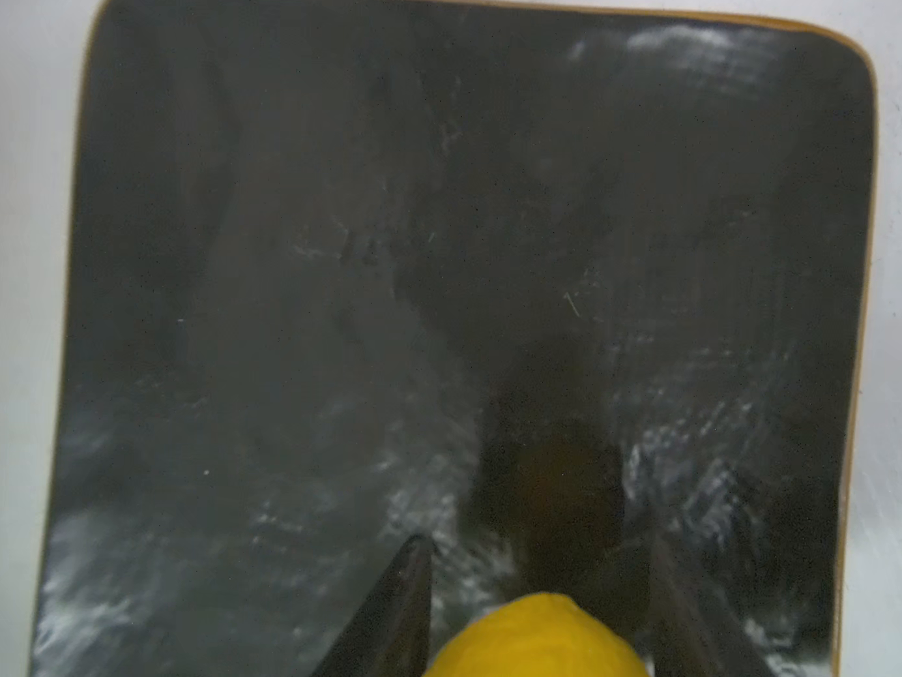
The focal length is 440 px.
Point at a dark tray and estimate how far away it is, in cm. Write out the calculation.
Location: (465, 288)
Opposite edges: (67, 330), (852, 381)
Span in pixels = √((852 - 67)² + (381 - 330)²) = 787 px
Physical span ≈ 20.0 cm
Distance = focal length × physical span / span in pixels = 440 × 20.0 / 787 = 11.2 cm
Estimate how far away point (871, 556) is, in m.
0.112
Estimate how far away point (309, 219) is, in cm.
11.3
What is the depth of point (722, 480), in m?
0.106
